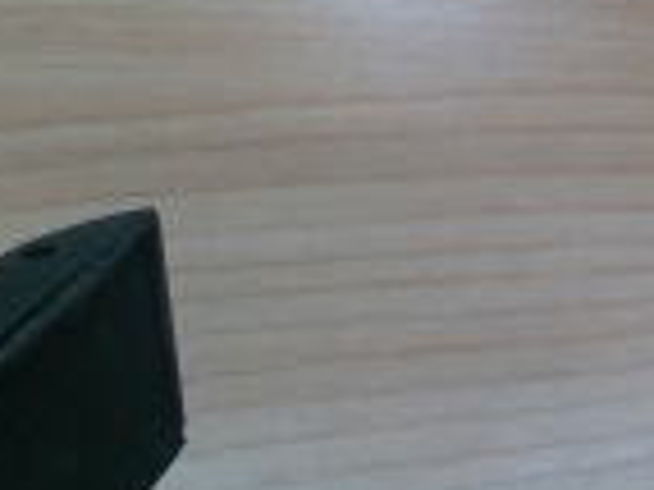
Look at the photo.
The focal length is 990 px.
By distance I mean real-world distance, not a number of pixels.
Euclidean distance pixel (349,487) to pixel (230,423): 1.8 cm
farther from viewpoint pixel (404,483) vs pixel (217,203): pixel (217,203)
depth order pixel (230,423) vs pixel (57,61) - farther: pixel (57,61)
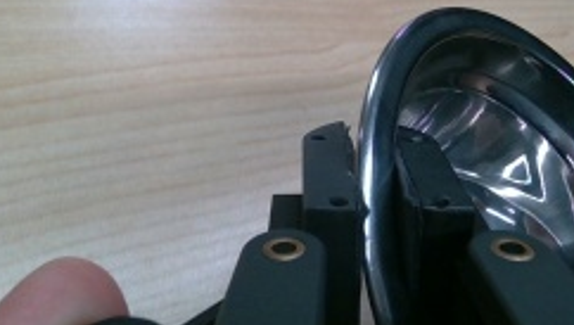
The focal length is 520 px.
Euclidean distance the bowl at pixel (532,167) to pixel (347,107): 7.1 cm
farther from viewpoint the bowl at pixel (532,167) vs pixel (347,107): pixel (347,107)
depth order pixel (304,105) vs pixel (504,195) - farther: pixel (304,105)
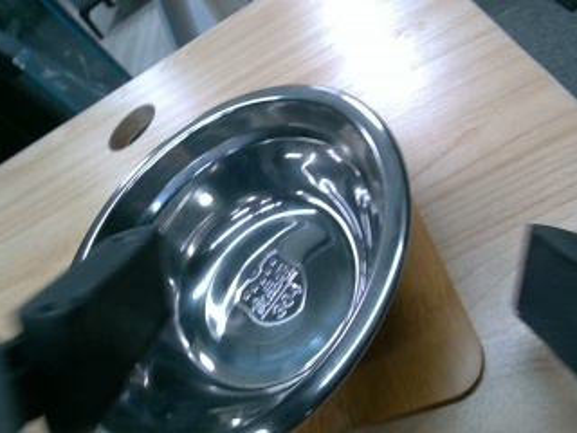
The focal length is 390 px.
Euclidean distance the brown square coaster at pixel (431,352) to the shiny steel bowl at pixel (289,262): 6.3 cm
farther from viewpoint pixel (475,248) vs the shiny steel bowl at pixel (289,262): the shiny steel bowl at pixel (289,262)
depth order pixel (80,80) vs the brown square coaster at pixel (431,352) - farther: pixel (80,80)
